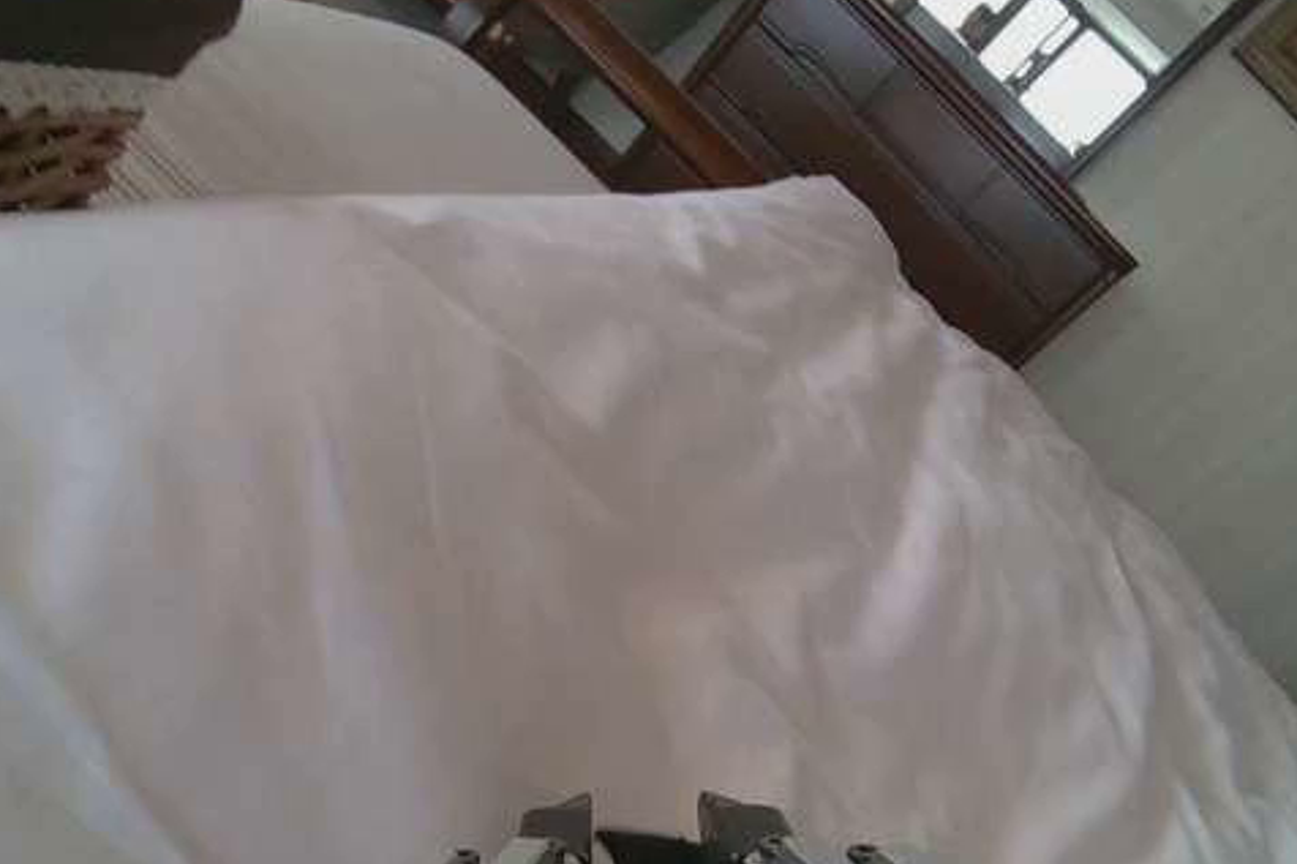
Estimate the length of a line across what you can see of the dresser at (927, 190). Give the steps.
Real span ≈ 111.6 cm
Opposite edges: (744, 7), (1063, 326)
Span in the image = √((1063 − 744)² + (326 − 7)²) = 451 px
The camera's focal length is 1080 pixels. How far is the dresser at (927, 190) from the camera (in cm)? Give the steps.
Distance = focal length × real span ÷ span in the image = 1080 × 111.6 ÷ 451 = 267.2 cm
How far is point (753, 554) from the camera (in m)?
0.408
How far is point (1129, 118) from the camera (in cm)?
282.3
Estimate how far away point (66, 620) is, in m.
0.157
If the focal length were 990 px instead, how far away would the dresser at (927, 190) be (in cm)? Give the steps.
Distance = focal length × real span ÷ span in the image = 990 × 111.6 ÷ 451 = 245.0 cm
